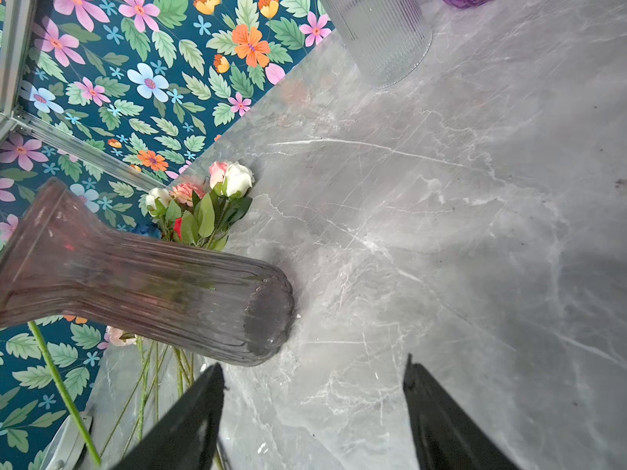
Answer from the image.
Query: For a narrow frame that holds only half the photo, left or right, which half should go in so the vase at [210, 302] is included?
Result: Left.
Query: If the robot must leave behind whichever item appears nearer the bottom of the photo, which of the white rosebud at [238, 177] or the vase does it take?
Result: The white rosebud.
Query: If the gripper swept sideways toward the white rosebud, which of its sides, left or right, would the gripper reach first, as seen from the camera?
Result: Right.
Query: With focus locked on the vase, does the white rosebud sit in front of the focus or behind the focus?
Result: Behind the focus.
